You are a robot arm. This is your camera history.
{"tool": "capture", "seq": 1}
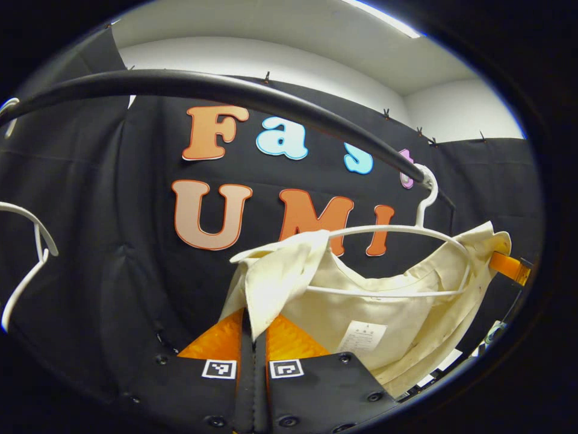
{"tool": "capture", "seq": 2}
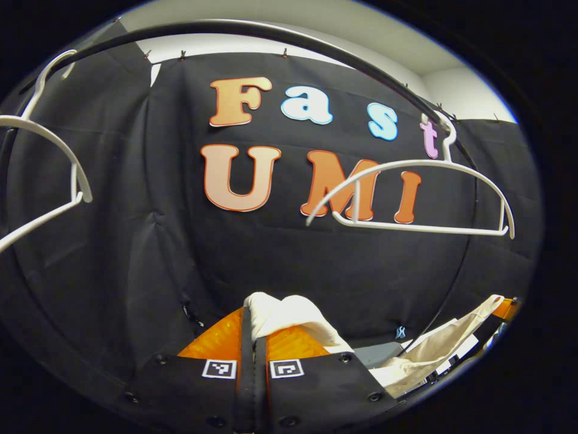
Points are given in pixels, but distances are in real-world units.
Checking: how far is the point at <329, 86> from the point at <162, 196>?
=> 109cm
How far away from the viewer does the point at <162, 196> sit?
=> 77cm
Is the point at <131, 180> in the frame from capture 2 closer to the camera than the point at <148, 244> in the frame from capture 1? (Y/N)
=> Y
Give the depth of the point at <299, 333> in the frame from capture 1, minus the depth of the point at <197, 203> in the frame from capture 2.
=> -74cm
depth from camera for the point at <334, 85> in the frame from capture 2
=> 79cm
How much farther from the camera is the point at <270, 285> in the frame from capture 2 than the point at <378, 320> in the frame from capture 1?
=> 73cm
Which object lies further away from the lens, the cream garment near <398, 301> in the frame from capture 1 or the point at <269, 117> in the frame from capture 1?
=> The point at <269, 117> in the frame from capture 1
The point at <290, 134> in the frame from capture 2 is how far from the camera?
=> 80cm
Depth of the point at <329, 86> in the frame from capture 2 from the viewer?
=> 79cm
